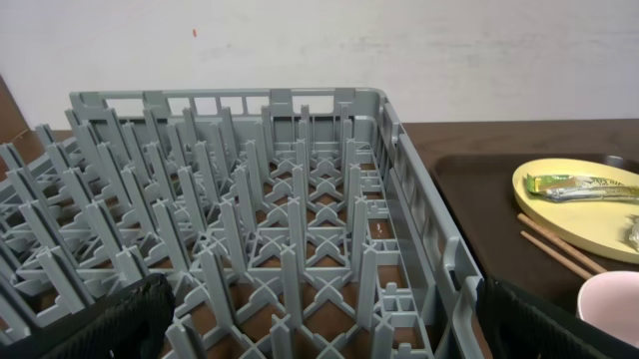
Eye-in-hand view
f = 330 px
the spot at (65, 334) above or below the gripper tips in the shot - Below.
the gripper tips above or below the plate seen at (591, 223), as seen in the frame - Below.
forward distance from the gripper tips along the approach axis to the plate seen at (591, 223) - 23 cm.
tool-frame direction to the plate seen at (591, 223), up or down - Down.
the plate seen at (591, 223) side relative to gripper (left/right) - Right.
